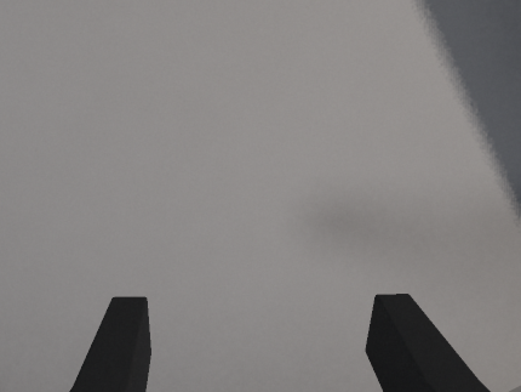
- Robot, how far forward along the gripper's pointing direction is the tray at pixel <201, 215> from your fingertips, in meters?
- About 0.065 meters, forward only.
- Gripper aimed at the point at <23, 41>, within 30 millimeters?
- no
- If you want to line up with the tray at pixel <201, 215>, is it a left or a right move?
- Should be left.
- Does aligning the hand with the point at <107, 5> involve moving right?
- no
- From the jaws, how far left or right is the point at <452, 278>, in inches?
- Approximately 3.0 inches right.
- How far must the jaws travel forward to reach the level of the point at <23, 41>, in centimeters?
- Approximately 6.3 centimeters.
